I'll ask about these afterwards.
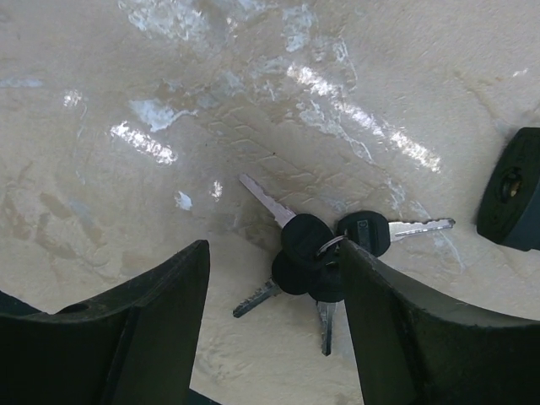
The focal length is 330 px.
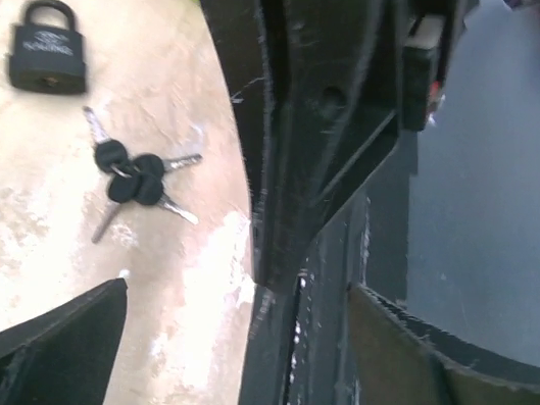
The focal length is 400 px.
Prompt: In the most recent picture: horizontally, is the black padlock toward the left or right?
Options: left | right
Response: left

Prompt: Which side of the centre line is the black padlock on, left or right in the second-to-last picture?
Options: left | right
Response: right

